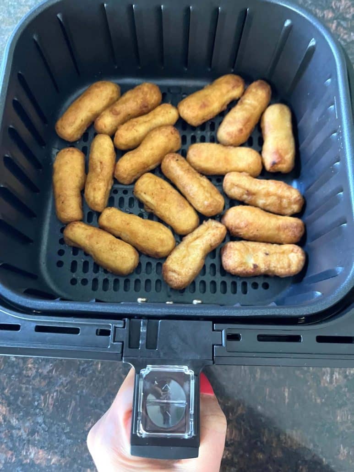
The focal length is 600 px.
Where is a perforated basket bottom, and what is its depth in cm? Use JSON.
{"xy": [149, 274], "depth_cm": 49.6}
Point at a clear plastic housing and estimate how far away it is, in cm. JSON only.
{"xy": [166, 402], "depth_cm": 36.6}
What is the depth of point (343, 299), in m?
0.399
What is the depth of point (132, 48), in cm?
52.0
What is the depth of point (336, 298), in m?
0.394
